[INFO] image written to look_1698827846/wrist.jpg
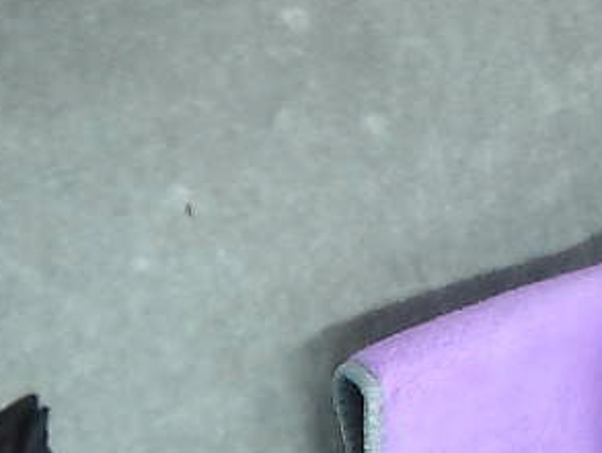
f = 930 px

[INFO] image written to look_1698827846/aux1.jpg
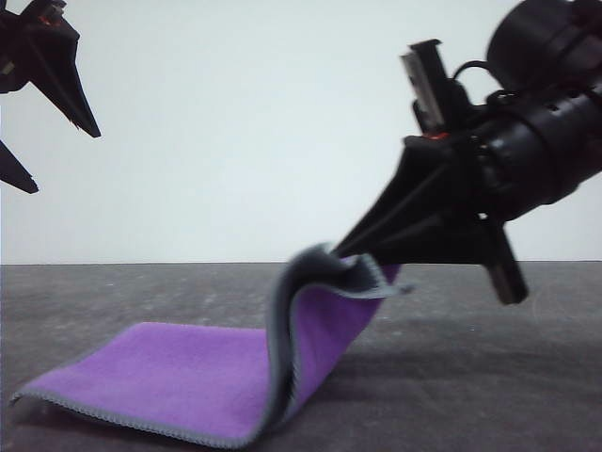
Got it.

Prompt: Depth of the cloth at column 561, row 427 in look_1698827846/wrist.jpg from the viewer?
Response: approx. 13.4 in

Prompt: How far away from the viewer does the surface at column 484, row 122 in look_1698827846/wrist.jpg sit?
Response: approx. 13.3 in

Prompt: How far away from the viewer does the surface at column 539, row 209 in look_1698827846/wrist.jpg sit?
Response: approx. 13.8 in

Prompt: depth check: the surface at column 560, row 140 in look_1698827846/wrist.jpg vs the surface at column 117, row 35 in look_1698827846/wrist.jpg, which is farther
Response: the surface at column 560, row 140 in look_1698827846/wrist.jpg

